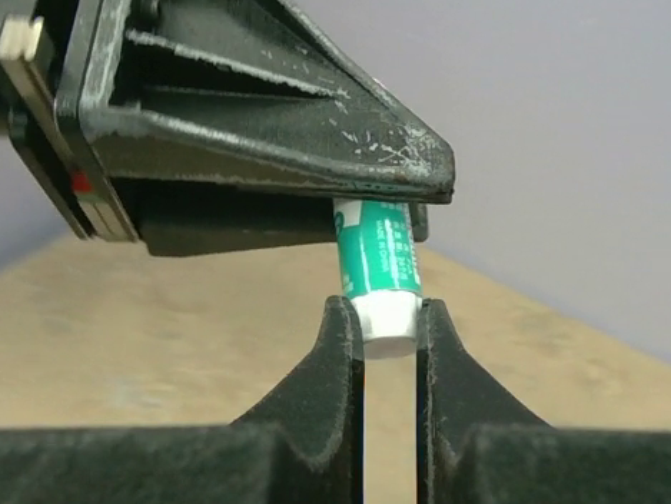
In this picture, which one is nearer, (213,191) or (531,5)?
(213,191)

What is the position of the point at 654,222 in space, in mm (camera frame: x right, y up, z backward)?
(300, 27, -555)

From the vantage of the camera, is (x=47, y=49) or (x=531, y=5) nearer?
(x=47, y=49)

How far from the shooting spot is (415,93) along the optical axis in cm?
64.9

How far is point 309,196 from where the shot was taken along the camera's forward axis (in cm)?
15.0

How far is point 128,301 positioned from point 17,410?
14.4 cm

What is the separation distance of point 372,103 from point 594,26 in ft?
1.423

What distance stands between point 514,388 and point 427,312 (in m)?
0.493

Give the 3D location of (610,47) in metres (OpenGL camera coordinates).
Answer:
(0.231, 0.172, -0.500)

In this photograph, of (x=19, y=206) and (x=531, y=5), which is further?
(x=19, y=206)

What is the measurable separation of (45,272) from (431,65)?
463 millimetres

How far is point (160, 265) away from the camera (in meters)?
0.706

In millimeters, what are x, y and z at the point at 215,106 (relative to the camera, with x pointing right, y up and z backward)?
(-27, 34, -147)

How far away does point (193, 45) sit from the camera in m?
0.153

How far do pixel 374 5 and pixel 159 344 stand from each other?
398 millimetres

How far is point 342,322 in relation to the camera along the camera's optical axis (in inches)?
4.99

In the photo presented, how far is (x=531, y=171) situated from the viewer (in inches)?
23.99

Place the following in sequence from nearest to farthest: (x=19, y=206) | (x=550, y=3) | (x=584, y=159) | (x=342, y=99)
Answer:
(x=342, y=99) → (x=550, y=3) → (x=584, y=159) → (x=19, y=206)

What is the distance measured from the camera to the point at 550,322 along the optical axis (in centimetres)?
64.8

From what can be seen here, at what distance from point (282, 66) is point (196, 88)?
2.1cm

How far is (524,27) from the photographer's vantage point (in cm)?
53.8

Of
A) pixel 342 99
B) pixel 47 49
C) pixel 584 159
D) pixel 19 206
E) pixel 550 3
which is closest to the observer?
pixel 47 49

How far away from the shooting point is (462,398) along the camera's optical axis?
0.291 ft
